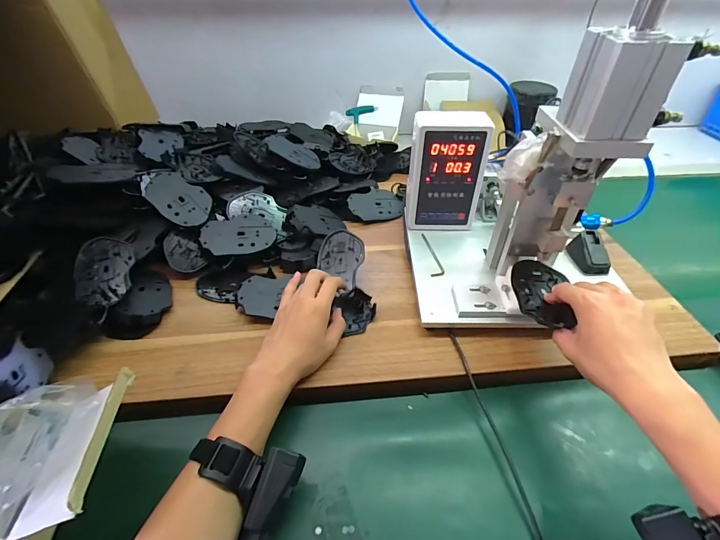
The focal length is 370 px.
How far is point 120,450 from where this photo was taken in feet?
1.28

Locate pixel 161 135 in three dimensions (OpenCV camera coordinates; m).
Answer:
(-0.395, -0.268, 0.738)

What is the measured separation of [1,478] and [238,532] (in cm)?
20.8

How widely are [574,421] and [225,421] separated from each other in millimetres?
396

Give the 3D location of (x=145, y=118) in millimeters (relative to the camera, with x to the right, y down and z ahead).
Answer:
(-531, -374, 920)

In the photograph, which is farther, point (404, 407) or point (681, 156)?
point (681, 156)

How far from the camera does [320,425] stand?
16.49 inches

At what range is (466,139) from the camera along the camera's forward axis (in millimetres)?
539

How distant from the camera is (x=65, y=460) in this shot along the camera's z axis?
13.18 inches

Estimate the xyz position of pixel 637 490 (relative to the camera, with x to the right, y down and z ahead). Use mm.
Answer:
(291, 231, 390)

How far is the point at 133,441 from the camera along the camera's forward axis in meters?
0.40

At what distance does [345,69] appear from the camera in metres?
0.98

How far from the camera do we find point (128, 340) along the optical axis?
0.47m

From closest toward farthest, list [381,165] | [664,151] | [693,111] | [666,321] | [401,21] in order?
[666,321] → [381,165] → [401,21] → [664,151] → [693,111]

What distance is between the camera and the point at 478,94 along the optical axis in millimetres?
1018

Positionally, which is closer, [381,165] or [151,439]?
[151,439]

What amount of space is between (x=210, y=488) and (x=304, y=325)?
0.18 meters

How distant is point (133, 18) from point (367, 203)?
72.1cm

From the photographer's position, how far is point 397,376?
463 mm

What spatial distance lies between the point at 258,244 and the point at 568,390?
0.48 m

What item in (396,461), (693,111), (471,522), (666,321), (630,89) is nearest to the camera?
(630,89)

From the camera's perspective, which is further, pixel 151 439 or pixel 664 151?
pixel 664 151

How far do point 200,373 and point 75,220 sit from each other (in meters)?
0.48
